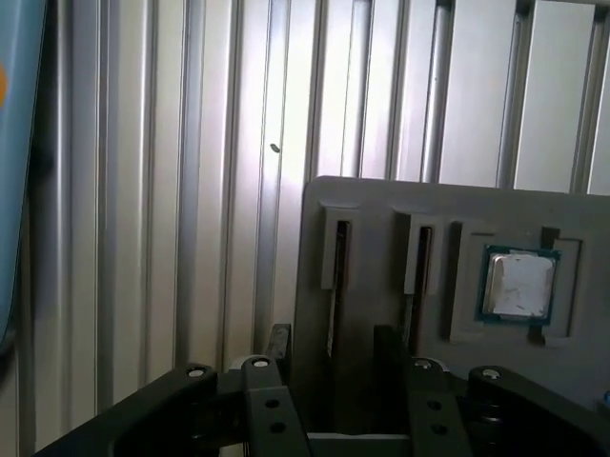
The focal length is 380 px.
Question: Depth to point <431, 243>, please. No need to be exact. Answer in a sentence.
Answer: That's 17 centimeters.

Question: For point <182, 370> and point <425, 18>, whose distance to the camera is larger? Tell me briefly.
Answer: Point <425, 18>.

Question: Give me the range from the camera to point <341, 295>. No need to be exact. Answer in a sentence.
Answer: It's 18 centimeters away.

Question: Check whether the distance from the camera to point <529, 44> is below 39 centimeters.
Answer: Yes

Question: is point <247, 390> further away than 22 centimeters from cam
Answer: No

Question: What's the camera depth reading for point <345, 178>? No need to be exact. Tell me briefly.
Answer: Looks like 18 centimeters.

